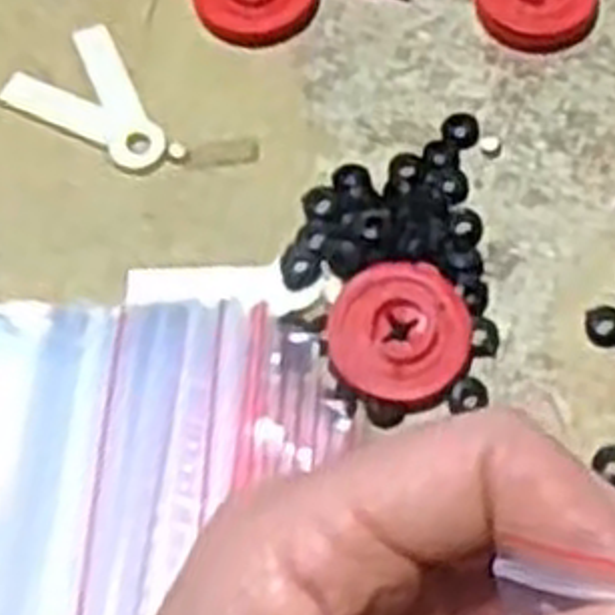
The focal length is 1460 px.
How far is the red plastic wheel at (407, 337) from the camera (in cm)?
34.1
